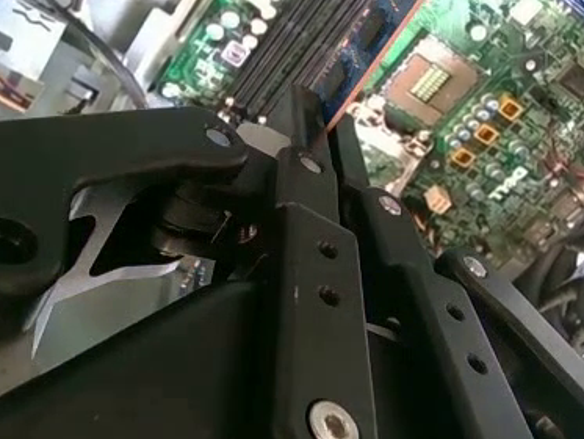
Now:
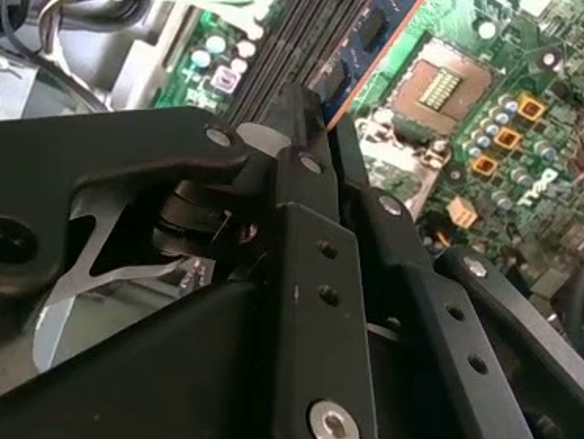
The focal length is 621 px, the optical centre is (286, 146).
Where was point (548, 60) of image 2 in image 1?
[530, 66]
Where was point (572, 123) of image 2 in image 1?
[545, 126]
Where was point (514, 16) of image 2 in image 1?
[503, 22]
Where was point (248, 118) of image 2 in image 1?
[252, 95]
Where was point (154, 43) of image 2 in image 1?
[170, 12]
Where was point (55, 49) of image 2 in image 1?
[83, 7]
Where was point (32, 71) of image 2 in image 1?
[61, 25]
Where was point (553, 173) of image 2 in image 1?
[523, 171]
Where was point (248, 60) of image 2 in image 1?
[258, 37]
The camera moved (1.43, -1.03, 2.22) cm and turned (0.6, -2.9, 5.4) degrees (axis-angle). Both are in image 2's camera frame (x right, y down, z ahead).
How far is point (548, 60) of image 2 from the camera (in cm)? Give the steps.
Same point in image 1: (530, 66)
Lens distortion: small
Corrected for the turn = (530, 66) rotated by (-0.6, 2.9, -5.4) degrees = (558, 46)
Disparity in y = 46 - 60 = -14 px
Pixels from centre = 46 - 146 = -100 px
Depth = (focal length × move down - pixels from centre × move ahead) / disparity = (621 × (-1.03) - (-100) × 2.22) / (-14) = (-639.63 - (-222)) / (-14) = -417.63 / (-14) = 29.8 cm
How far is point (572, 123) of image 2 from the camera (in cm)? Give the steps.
Same point in image 1: (545, 126)
Lens distortion: small
Corrected for the turn = (545, 126) rotated by (-0.6, 2.9, -5.4) degrees = (580, 106)
Disparity in y = 106 - 123 = -17 px
Pixels from centre = 106 - 146 = -40 px
Depth = (focal length × move down - pixels from centre × move ahead) / disparity = (621 × (-1.03) - (-40) × 2.22) / (-17) = (-639.63 - (-88.8)) / (-17) = -550.83 / (-17) = 32.4 cm
